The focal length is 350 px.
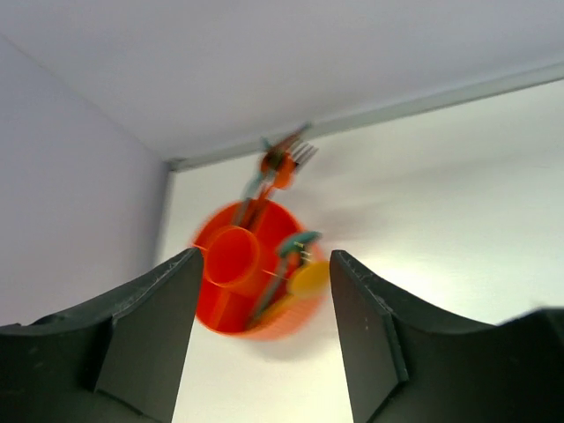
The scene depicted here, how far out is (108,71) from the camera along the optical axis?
1.466 feet

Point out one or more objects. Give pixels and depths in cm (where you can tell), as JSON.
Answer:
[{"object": "table", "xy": [423, 194], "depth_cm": 40.8}, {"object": "gold spoon", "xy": [308, 278], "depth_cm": 33.5}, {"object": "teal fork", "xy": [291, 251], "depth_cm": 34.5}, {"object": "orange-red container", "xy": [231, 280]}, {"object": "silver fork", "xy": [301, 156]}]

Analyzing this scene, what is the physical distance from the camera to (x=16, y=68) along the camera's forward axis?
415 mm

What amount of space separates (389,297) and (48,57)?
514 millimetres

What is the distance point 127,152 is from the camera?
0.562 meters

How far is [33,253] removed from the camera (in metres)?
0.404

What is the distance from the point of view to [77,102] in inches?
19.15

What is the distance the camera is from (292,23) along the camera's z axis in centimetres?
37.7

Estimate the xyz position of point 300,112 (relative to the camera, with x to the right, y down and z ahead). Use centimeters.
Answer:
(3.1, -15.4, 50.6)

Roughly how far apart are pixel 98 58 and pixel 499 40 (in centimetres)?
47.9

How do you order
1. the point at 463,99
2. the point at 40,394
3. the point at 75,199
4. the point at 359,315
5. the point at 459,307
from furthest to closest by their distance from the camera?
1. the point at 75,199
2. the point at 463,99
3. the point at 459,307
4. the point at 359,315
5. the point at 40,394

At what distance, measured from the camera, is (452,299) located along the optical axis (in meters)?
0.352

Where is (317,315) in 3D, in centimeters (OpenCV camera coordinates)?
(4.5, 11.5, 40.1)

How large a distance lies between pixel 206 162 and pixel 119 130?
147 mm

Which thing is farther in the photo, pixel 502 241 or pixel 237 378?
pixel 237 378

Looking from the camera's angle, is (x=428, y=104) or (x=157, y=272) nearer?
(x=157, y=272)

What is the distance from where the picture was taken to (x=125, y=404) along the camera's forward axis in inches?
3.11

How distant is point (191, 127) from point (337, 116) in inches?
9.07
